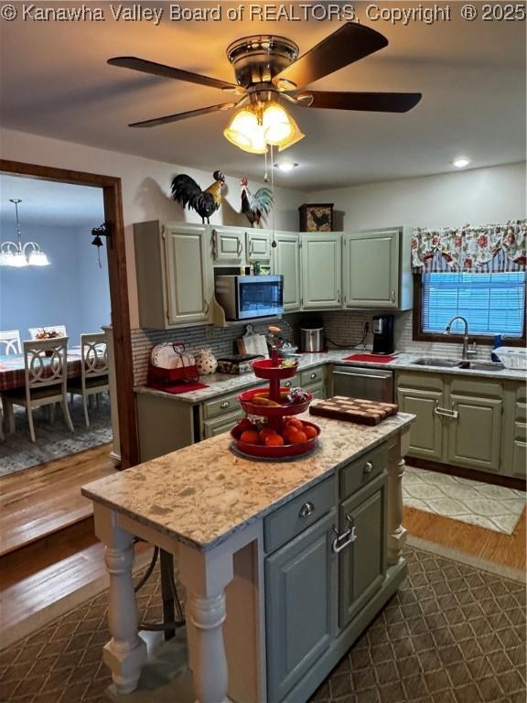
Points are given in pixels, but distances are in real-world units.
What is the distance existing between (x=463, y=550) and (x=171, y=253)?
2.67 m

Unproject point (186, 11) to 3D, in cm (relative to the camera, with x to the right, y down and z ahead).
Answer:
(-25, -111, 155)

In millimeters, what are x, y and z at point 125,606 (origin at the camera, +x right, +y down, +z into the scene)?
(-517, 957, 1786)

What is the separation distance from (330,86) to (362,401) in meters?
1.55

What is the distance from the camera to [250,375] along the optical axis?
379cm

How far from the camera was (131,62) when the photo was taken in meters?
1.39

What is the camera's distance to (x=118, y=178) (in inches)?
132

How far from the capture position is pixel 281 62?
1.78 m

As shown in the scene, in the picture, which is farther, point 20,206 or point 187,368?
point 20,206

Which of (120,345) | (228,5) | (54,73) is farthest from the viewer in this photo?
(120,345)

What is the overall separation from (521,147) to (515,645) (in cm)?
310

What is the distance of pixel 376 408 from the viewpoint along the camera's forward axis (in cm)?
238

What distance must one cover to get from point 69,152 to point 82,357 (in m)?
2.63

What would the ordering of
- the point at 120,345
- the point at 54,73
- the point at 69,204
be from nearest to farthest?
the point at 54,73, the point at 120,345, the point at 69,204

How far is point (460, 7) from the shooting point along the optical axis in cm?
155

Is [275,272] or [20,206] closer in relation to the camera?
[275,272]

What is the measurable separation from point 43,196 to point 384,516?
4.65 meters

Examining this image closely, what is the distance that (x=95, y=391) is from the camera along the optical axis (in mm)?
5395

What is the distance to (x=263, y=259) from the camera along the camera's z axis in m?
4.11

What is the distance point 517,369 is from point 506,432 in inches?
19.6

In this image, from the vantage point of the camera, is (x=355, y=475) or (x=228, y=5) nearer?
(x=228, y=5)

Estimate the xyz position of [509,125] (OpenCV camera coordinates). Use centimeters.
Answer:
(146, -134, 283)

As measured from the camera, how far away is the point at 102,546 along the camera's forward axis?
2988 millimetres
